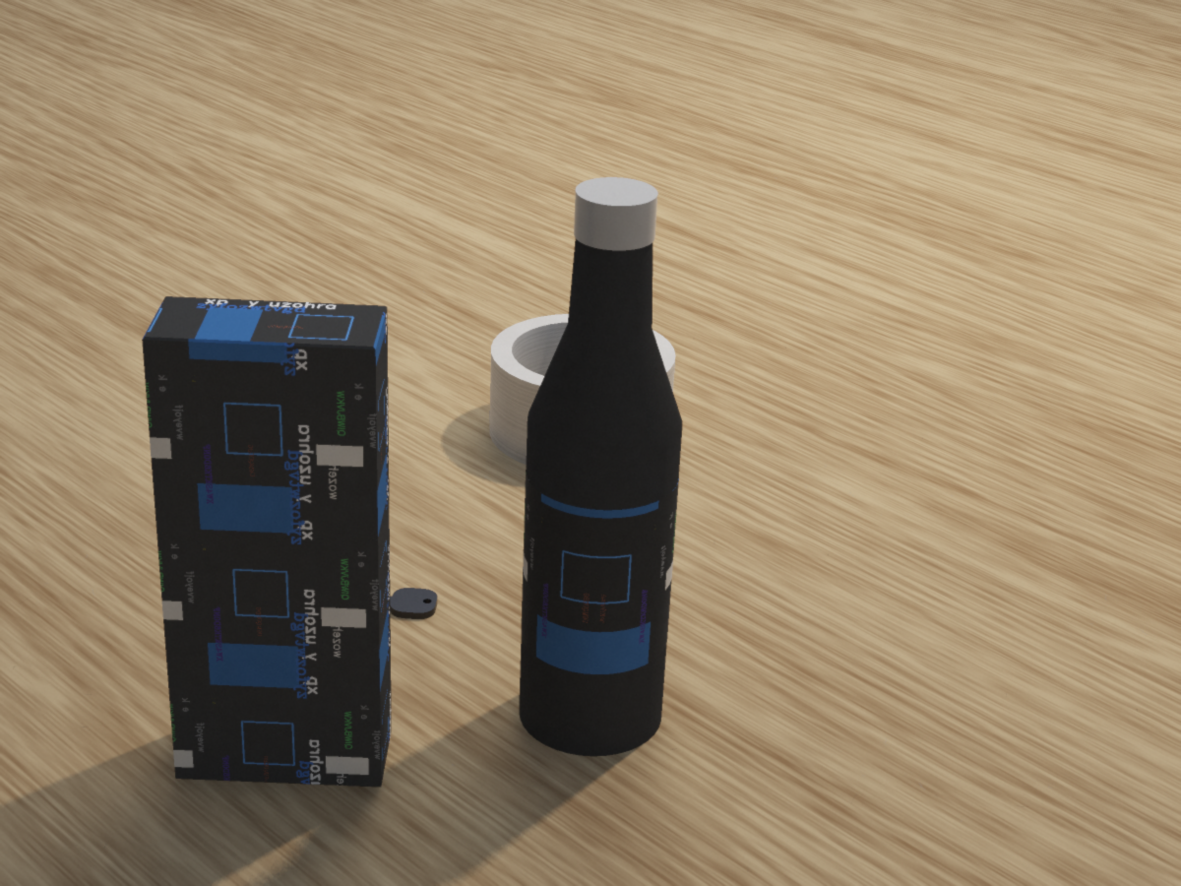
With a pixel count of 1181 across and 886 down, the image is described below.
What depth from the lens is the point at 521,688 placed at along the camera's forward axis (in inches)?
30.44

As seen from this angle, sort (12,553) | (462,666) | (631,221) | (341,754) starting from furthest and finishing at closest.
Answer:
1. (12,553)
2. (462,666)
3. (341,754)
4. (631,221)

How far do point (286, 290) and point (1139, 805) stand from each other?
63.3 centimetres

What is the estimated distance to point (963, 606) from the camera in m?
0.873

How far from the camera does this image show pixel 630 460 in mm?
699

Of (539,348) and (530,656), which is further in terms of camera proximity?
(539,348)

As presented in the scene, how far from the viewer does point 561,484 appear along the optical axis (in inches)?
27.85

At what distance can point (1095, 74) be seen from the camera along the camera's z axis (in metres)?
1.672

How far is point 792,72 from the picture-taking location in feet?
5.373

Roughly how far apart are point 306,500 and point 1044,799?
1.039 feet

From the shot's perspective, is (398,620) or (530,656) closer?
(530,656)

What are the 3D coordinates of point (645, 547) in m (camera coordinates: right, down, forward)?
(0.021, 0.040, 0.721)

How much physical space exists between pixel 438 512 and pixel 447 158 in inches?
20.86

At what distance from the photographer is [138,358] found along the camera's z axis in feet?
3.518

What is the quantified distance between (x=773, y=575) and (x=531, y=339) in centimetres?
21.0

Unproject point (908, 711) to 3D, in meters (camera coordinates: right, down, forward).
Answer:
(0.135, 0.114, 0.797)

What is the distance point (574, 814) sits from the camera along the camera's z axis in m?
0.727
